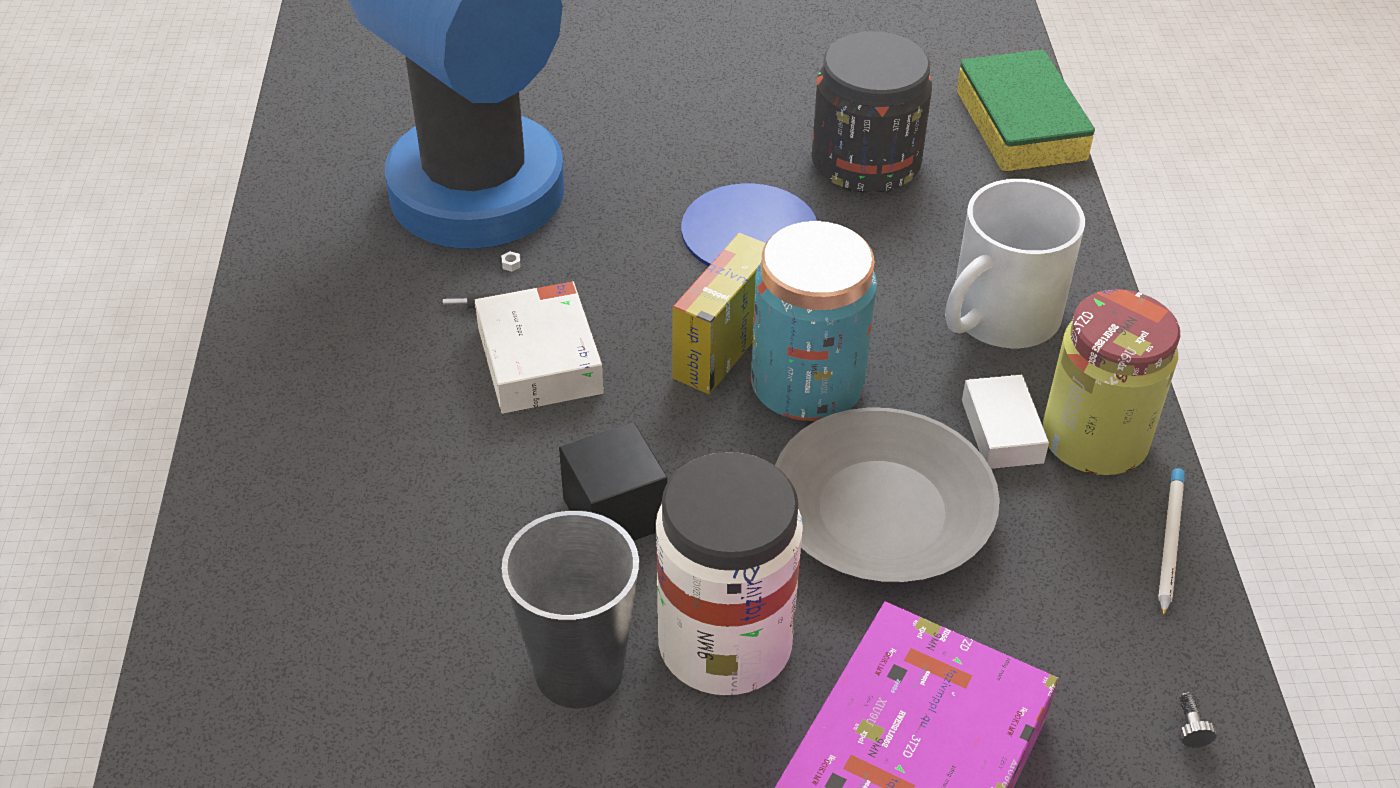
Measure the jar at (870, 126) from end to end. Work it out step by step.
True size ≈ 12.0 cm
Edge pixels: (865, 192), (878, 32)
Size in the image = √((878 − 865)² + (192 − 32)²) = 161 px
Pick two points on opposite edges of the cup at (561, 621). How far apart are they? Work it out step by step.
True size ≈ 11.1 cm
Edge pixels: (550, 700), (578, 511)
Size in the image = √((578 − 550)² + (700 − 511)²) = 191 px
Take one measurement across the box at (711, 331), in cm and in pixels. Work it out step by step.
True size ≈ 9.5 cm
Edge pixels: (703, 391), (722, 251)
Size in the image = √((722 − 703)² + (391 − 251)²) = 141 px
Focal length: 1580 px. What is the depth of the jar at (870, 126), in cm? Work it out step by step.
Distance = focal length × true size ÷ size in the image = 1580 × 12.0 ÷ 161 = 117.8 cm
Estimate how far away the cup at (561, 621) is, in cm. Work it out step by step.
Distance = focal length × true size ÷ size in the image = 1580 × 11.1 ÷ 191 = 91.8 cm
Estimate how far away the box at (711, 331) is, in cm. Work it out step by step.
Distance = focal length × true size ÷ size in the image = 1580 × 9.5 ÷ 141 = 106.5 cm
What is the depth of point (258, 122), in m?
1.27
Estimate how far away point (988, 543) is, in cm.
97.8
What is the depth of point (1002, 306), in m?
1.07
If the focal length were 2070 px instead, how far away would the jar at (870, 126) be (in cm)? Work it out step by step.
Distance = focal length × true size ÷ size in the image = 2070 × 12.0 ÷ 161 = 154.3 cm
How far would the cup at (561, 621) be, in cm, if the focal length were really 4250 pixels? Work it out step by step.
Distance = focal length × true size ÷ size in the image = 4250 × 11.1 ÷ 191 = 247.0 cm
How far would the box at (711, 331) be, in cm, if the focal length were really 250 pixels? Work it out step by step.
Distance = focal length × true size ÷ size in the image = 250 × 9.5 ÷ 141 = 16.8 cm
